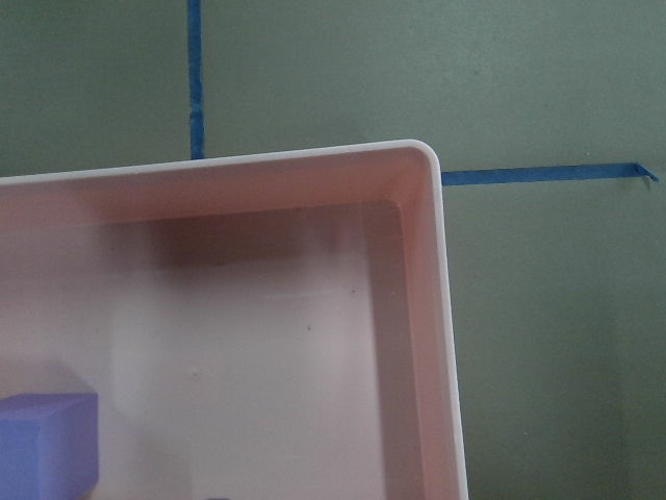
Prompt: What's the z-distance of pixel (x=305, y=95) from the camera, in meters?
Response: I'd say 0.353 m.

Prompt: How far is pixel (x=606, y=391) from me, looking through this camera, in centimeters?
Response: 32.5 cm from the camera.

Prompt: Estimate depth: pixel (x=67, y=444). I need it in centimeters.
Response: 30.8 cm from the camera.

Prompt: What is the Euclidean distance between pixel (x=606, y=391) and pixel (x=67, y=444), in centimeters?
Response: I get 35.8 cm.

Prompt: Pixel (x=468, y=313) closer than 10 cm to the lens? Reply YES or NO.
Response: NO

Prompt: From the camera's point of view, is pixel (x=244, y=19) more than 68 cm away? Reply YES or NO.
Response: NO

